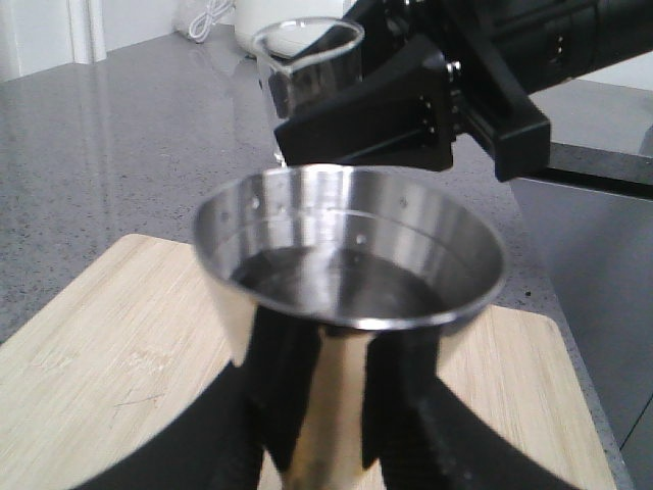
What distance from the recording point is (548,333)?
294 millimetres

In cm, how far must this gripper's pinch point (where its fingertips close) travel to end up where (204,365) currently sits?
14.1

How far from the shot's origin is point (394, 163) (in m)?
0.22

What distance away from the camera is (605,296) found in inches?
32.37

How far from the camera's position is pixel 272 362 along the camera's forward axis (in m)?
0.07

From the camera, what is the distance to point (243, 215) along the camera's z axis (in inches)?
3.56

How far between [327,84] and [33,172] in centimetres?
33.7

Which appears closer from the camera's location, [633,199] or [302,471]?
[302,471]

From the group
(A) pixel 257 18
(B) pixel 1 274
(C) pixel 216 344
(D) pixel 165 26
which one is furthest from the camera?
(D) pixel 165 26

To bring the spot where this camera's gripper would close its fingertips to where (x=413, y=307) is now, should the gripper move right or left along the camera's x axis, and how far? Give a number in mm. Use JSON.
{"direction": "right", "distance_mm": 18}

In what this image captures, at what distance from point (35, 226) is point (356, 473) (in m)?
0.35

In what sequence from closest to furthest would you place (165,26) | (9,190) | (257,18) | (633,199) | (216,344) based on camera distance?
(216,344) < (9,190) < (633,199) < (257,18) < (165,26)

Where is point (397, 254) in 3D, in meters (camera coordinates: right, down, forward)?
(0.015, 0.006, 0.107)

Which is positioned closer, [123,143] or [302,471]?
[302,471]

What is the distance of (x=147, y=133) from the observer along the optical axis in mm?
550

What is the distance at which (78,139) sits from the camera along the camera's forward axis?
512mm

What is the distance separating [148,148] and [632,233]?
0.70m

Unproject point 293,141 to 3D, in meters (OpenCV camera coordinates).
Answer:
(-0.014, -0.035, 0.211)

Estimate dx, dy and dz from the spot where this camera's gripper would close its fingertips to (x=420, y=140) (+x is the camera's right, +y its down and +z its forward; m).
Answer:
(0.041, -0.069, 0.099)

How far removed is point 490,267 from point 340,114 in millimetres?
136

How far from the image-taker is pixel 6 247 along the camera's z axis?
1.097 ft

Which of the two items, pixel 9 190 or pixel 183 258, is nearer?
pixel 183 258

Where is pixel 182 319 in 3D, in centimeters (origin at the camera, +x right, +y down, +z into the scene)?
(-7.7, 5.0, 26.7)

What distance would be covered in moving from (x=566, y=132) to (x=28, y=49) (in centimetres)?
77.7

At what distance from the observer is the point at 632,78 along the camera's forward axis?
47.10 inches

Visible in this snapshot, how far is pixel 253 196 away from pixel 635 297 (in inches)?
35.06

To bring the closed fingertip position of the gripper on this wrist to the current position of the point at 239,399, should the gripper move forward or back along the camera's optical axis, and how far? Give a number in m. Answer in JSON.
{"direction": "back", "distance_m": 0.033}
